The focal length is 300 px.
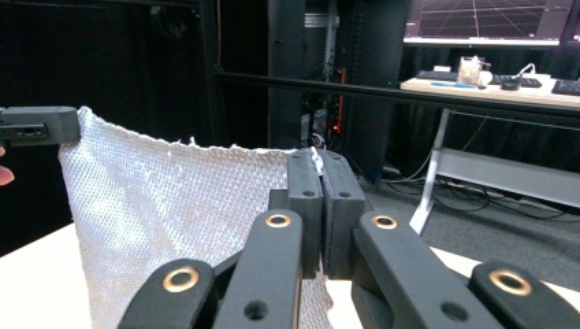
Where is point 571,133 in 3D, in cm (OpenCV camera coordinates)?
(134.4, -14.6, 141.1)

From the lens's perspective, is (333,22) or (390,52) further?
(333,22)

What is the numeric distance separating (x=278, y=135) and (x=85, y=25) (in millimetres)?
906

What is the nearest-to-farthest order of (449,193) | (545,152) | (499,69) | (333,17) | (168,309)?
(168,309) < (499,69) < (545,152) < (449,193) < (333,17)

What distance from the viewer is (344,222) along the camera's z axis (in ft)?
0.26

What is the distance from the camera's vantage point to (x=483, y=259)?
127.6 cm

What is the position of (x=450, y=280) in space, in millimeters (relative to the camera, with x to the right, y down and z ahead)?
(29, 21, 53)

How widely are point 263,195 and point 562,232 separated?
6.188 ft

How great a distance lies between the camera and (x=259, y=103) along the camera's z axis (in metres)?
1.42

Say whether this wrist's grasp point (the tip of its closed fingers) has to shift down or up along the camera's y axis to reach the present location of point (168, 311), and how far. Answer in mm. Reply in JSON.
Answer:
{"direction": "down", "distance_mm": 18}

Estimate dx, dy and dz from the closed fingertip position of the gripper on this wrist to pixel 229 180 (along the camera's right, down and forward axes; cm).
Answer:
(-4.2, 0.2, 4.9)

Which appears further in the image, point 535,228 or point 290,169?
point 535,228

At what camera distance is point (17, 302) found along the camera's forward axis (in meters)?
0.37

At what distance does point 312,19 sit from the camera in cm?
196.3

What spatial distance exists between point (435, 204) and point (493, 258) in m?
0.43

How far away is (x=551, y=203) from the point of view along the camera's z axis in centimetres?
156.8

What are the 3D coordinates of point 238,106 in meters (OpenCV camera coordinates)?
(-0.257, -0.293, 1.504)

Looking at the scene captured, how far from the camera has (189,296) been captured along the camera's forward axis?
0.05 meters

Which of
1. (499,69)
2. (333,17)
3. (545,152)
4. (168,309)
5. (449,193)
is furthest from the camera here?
(333,17)

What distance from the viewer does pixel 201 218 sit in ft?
0.57

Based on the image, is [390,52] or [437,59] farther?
[437,59]

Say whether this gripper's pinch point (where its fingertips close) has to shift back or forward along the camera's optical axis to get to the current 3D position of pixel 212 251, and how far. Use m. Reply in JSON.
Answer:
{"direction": "forward", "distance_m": 0.063}

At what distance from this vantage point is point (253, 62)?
55.70 inches

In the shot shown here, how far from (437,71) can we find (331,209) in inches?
57.34

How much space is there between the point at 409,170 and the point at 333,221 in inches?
77.25

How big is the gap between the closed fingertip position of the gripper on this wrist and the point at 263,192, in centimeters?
4.4

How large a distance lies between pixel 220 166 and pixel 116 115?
1.25 m
